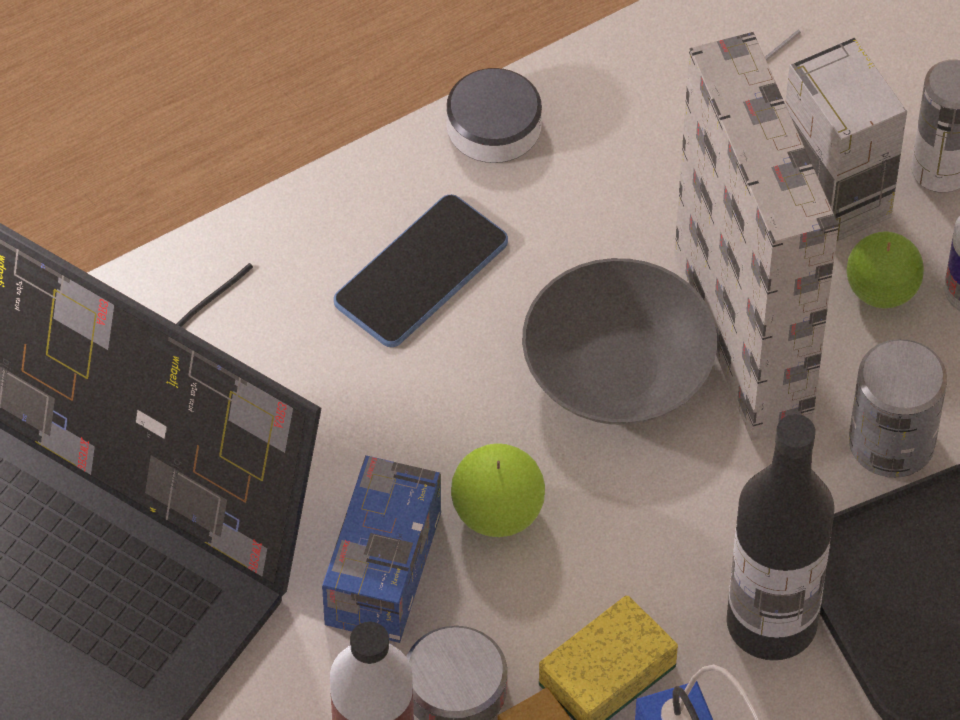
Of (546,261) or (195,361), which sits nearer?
(195,361)

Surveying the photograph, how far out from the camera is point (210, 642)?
339.4 cm

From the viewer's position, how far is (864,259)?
3546mm

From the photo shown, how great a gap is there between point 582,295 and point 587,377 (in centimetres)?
7.4

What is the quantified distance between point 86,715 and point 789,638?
57.7cm

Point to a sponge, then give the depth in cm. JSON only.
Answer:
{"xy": [608, 662], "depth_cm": 335.6}

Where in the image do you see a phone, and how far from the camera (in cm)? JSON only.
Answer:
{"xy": [420, 270], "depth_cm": 359.7}

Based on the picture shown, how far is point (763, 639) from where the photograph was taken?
3.372 m

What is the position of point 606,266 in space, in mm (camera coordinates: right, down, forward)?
(109, -81, 3558)

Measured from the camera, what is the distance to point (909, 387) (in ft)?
11.196

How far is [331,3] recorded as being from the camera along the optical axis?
15.070ft

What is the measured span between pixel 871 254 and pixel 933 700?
0.408 metres

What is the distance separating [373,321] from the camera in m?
3.568

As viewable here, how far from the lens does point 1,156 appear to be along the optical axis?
14.701ft

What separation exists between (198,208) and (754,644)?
1.249 metres

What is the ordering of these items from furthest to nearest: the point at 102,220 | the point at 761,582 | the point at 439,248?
the point at 102,220 → the point at 439,248 → the point at 761,582

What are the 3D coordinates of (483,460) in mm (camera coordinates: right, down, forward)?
(3, 83, 3420)

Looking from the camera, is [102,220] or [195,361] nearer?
[195,361]

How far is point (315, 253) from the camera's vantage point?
3.616 metres
